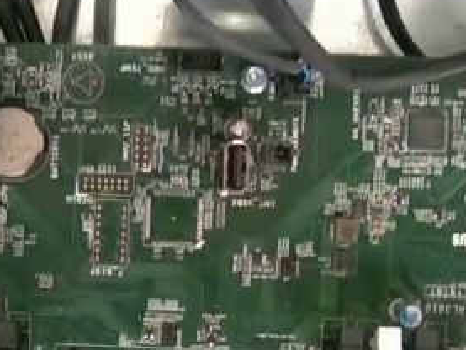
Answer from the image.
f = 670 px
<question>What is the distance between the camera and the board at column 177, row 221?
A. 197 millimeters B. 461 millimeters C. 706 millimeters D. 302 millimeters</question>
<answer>A</answer>
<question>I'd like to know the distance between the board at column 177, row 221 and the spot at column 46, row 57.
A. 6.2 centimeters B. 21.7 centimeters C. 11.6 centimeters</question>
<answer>A</answer>
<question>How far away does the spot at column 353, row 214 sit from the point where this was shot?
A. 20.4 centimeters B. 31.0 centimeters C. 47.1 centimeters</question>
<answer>A</answer>
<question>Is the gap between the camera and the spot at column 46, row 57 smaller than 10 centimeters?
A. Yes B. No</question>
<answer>B</answer>
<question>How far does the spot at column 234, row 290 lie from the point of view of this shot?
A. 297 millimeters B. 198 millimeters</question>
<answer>B</answer>
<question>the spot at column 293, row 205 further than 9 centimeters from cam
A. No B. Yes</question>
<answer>B</answer>
